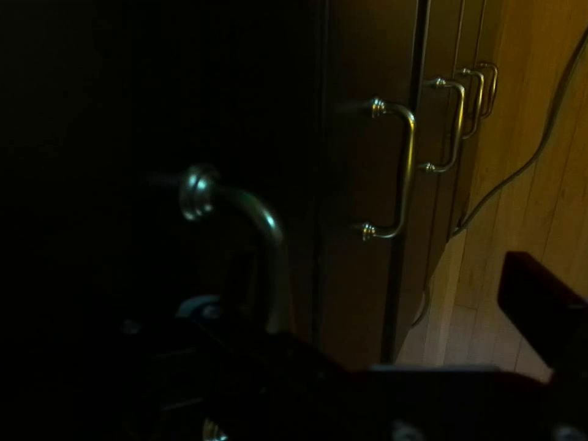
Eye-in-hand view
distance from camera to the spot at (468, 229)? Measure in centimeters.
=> 121.7 centimeters
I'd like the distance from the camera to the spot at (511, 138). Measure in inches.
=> 43.0 inches
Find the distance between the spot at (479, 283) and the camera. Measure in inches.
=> 49.4 inches
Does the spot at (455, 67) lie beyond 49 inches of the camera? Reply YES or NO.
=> NO
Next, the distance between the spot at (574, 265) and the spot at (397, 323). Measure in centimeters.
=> 81.8 centimeters
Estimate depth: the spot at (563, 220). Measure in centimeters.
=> 109.9 centimeters
